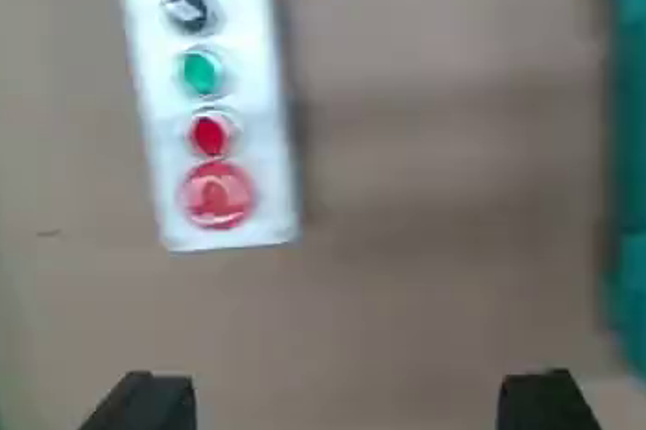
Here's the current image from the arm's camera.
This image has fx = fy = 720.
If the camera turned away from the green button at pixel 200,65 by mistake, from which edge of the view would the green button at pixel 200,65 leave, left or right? left
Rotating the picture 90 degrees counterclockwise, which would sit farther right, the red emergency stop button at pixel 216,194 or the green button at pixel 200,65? the red emergency stop button
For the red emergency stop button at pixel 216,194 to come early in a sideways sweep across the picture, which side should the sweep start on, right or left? left
